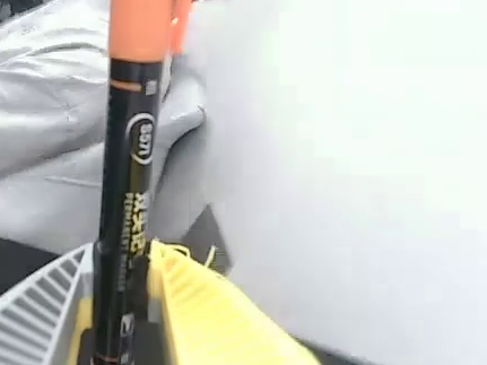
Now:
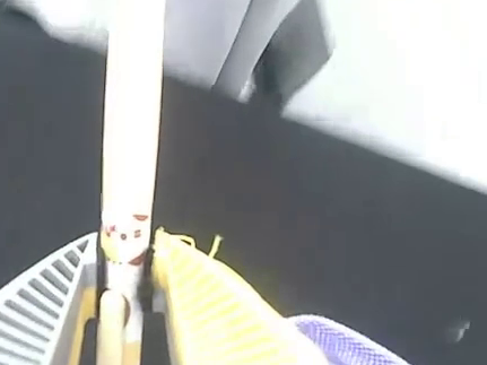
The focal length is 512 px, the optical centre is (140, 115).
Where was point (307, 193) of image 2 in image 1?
hidden
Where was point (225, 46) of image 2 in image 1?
hidden
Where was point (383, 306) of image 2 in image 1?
out of view
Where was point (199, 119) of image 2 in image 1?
hidden
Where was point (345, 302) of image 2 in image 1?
out of view
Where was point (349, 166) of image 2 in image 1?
hidden
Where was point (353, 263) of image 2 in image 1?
out of view
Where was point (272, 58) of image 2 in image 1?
hidden
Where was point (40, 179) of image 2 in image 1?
out of view
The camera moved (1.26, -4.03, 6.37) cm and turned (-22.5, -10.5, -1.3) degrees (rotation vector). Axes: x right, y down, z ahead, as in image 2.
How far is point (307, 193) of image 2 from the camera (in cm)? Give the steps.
Match in image 1: hidden, so can't triangulate
Depth ≈ 45.2 cm
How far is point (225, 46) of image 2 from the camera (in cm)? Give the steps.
Match in image 1: hidden, so can't triangulate
Depth ≈ 51.8 cm
